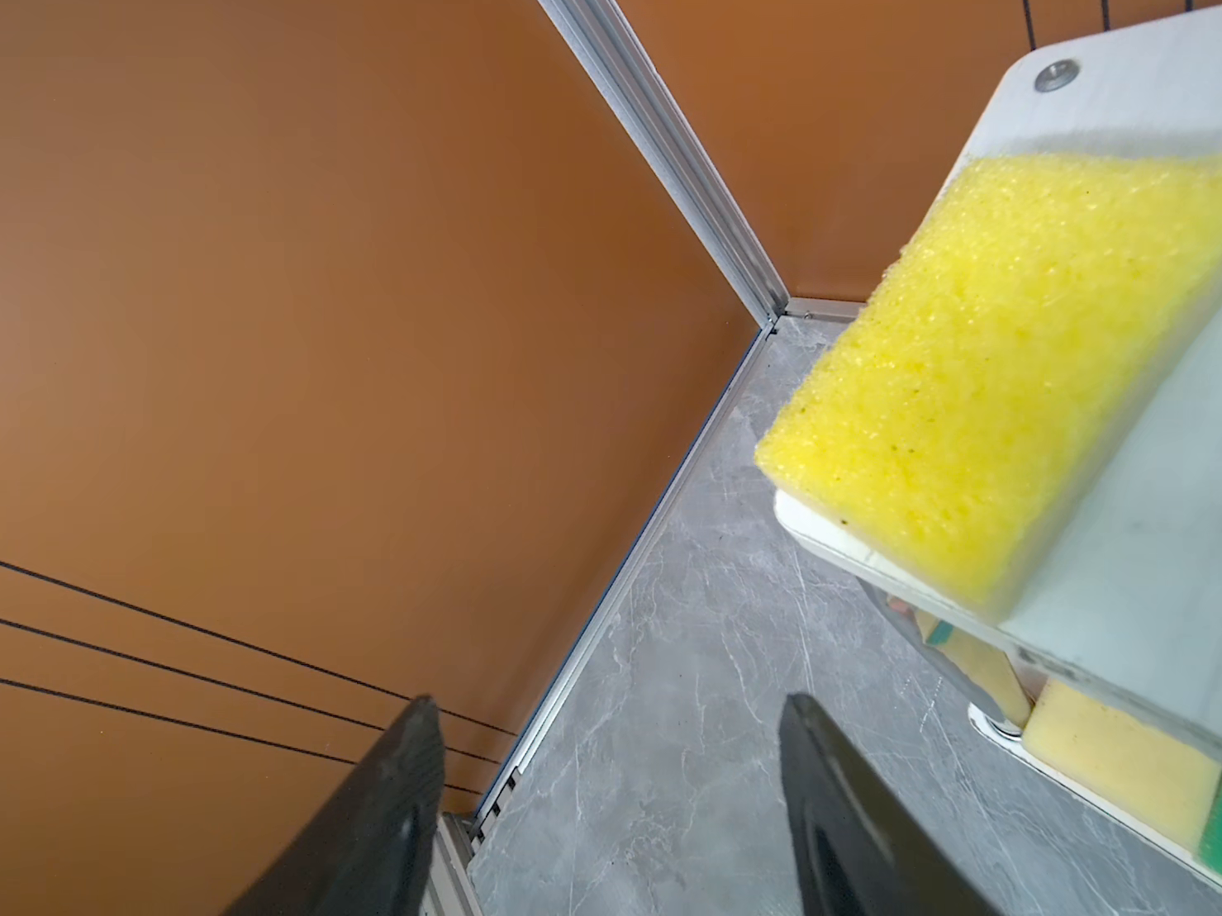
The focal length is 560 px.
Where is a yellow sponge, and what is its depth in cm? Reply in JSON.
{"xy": [944, 425], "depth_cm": 13.7}
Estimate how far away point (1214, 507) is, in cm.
11.3
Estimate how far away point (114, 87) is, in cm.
37.7
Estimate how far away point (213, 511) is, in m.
0.46
